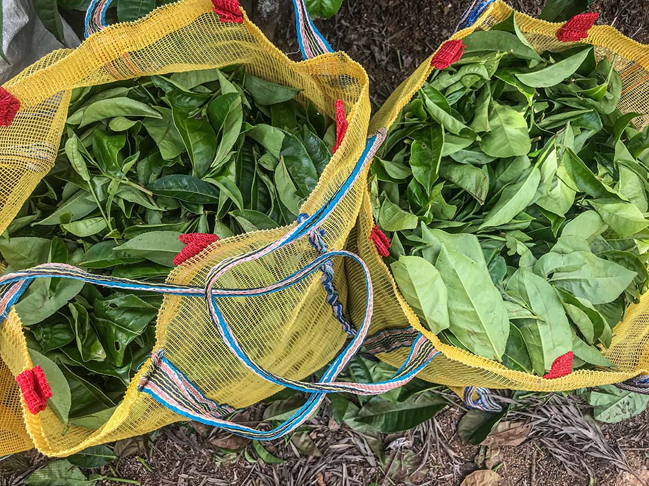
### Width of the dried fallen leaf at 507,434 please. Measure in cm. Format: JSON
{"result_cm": 3.4}

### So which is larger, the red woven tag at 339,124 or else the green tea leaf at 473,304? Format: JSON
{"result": "green tea leaf"}

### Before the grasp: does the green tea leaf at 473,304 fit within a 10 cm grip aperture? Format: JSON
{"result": true}

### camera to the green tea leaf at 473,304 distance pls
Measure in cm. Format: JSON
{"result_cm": 75.4}

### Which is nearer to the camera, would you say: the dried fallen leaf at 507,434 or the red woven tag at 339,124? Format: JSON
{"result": "red woven tag"}

